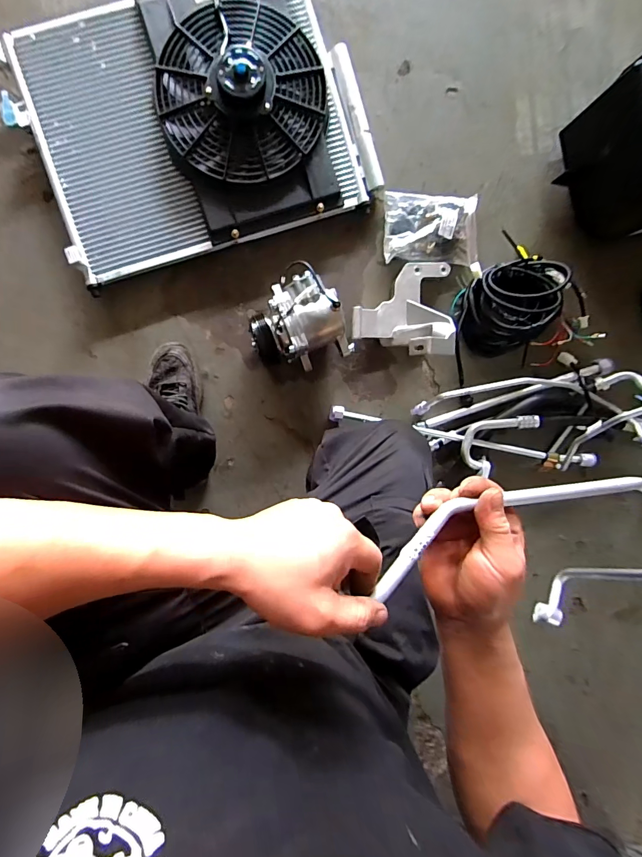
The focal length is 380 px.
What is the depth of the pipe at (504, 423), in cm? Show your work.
Endpoints: (539, 416), (480, 475)
Physical span ≈ 15.5 cm
Span in pixels = √((539 - 480)² + (475 - 416)²) = 83 px
Depth = focal length · physical span / span in pixels = 380 · 15.5 / 83 = 71.0 cm
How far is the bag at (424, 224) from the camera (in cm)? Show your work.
Endpoints: (383, 229), (476, 229)
Physical span ≈ 17.4 cm
Span in pixels = 476 - 383 = 93 px
Depth = focal length · physical span / span in pixels = 380 · 17.4 / 93 = 71.1 cm
